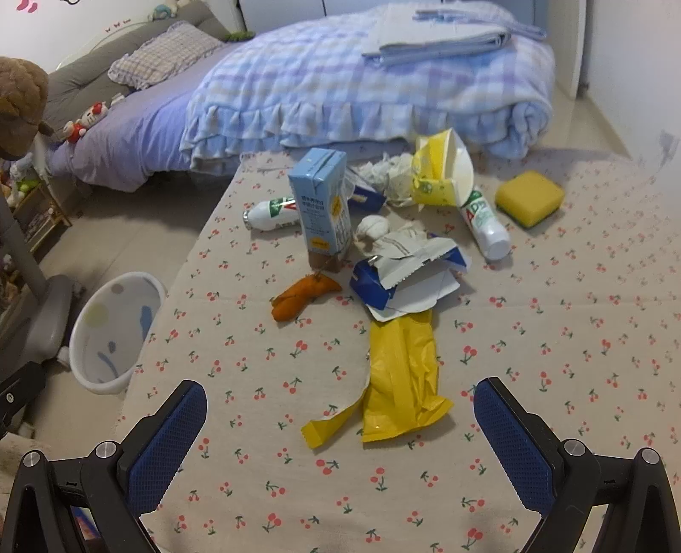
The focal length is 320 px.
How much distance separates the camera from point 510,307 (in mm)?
283

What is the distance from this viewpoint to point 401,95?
0.378 metres

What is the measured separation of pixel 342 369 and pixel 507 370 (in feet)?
0.482

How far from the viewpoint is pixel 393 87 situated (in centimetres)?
37.9

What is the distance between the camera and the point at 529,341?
0.845 feet

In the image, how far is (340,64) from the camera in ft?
1.326

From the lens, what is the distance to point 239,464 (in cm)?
22.7

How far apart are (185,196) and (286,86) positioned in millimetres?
810

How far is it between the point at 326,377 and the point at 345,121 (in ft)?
1.161

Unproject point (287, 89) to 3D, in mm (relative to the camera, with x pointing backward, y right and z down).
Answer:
(-449, -94, -330)

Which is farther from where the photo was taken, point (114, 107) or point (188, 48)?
point (188, 48)

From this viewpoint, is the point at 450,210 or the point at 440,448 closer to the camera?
the point at 440,448

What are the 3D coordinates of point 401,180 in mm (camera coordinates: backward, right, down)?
(-367, 70, -130)

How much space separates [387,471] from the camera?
21.3 centimetres

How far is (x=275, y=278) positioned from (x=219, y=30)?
235.7cm

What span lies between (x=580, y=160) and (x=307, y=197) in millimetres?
499

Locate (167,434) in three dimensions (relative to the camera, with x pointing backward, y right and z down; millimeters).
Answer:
(-63, -43, 36)

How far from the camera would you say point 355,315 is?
11.98 inches

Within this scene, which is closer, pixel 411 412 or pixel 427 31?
pixel 411 412

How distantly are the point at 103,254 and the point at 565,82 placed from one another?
2.753 metres

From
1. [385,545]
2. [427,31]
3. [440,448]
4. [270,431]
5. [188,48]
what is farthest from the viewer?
[188,48]

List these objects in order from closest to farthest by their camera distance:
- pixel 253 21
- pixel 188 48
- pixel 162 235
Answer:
pixel 162 235 < pixel 188 48 < pixel 253 21

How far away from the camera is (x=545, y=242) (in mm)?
323
